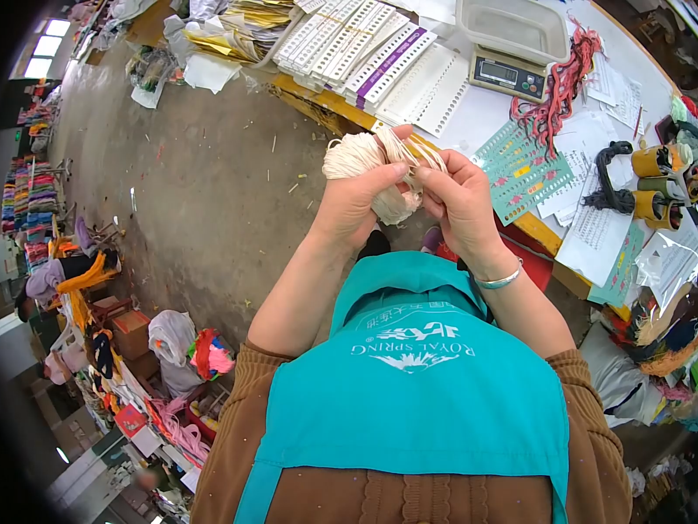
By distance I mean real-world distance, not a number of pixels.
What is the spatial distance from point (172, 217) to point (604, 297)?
8.147 ft

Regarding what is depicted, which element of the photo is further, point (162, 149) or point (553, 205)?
point (162, 149)

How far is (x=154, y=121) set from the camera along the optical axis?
164.9 cm

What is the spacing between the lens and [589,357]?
0.975 metres

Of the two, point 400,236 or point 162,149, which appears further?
point 162,149

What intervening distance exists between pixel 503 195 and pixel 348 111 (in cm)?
44.6

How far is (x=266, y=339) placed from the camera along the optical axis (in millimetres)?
332

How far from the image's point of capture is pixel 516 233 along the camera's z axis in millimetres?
707

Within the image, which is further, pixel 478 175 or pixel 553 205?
pixel 553 205

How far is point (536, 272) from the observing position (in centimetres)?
70.9

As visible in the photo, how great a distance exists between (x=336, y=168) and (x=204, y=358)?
5.965 ft

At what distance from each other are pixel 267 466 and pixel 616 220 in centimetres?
89.7

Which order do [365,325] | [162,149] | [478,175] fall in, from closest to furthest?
[478,175]
[365,325]
[162,149]

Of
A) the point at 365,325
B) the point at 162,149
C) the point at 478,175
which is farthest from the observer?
the point at 162,149

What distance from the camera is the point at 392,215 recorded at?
31.4cm

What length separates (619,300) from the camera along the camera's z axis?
0.494 meters

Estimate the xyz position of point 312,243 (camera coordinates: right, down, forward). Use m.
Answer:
(-0.039, -0.019, 0.283)

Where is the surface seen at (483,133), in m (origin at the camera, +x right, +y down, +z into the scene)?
(0.319, -0.315, 0.537)

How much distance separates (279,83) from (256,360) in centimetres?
73.7

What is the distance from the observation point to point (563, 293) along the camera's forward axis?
3.431 feet

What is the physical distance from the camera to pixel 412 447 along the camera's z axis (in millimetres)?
140

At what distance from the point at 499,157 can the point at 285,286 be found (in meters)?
0.561

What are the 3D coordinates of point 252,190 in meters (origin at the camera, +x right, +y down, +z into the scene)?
(-0.579, -0.418, 1.479)
